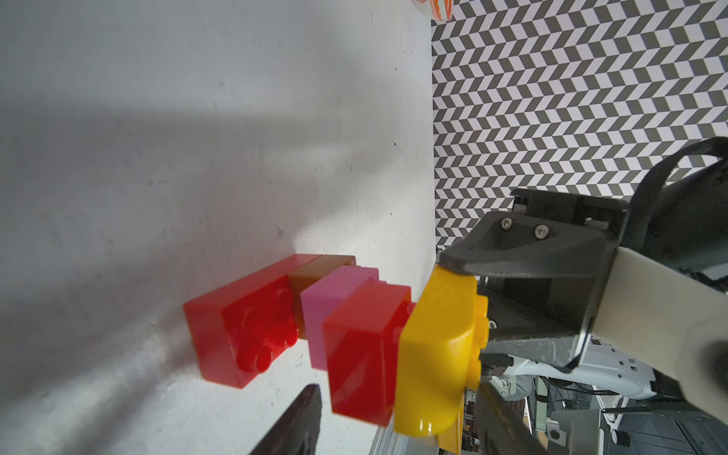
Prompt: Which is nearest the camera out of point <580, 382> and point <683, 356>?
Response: point <683, 356>

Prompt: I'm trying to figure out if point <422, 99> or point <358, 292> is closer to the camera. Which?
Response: point <358, 292>

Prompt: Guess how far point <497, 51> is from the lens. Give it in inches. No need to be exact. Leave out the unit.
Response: 20

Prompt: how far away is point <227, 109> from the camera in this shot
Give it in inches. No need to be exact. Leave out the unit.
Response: 4

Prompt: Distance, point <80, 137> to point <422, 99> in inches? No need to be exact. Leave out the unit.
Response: 19

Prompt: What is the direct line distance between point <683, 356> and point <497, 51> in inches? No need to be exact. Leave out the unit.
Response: 23

